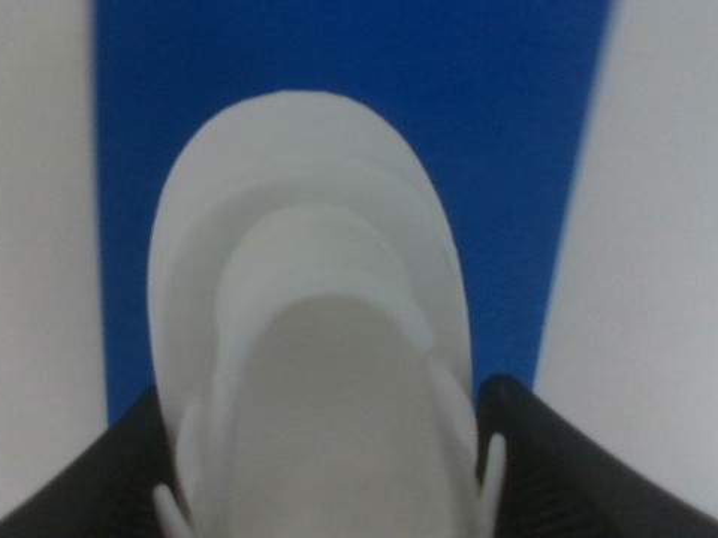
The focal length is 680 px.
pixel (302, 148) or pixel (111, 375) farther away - pixel (111, 375)
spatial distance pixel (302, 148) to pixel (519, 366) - 74 millimetres
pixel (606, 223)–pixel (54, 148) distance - 125 millimetres
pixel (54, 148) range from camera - 151 millimetres
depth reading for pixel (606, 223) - 154 millimetres
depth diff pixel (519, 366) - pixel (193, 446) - 28 millimetres
